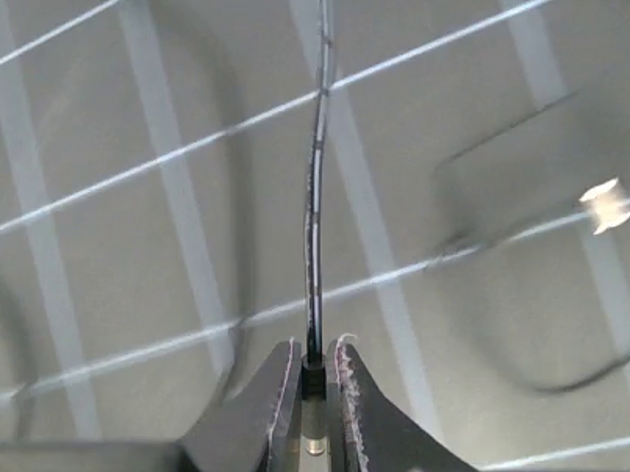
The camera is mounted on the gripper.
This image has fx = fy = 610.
> Point (116,314) vs point (521,385), which is nearer the lens?
A. point (521,385)
B. point (116,314)
A.
> What's the distance to point (39,386) from the camera position?
A. 1259 millimetres
B. 384 millimetres
C. 212 millimetres
D. 695 millimetres
B.
> I wonder if point (602,89) is further away from the camera than point (128,410).
A. Yes
B. No
B.
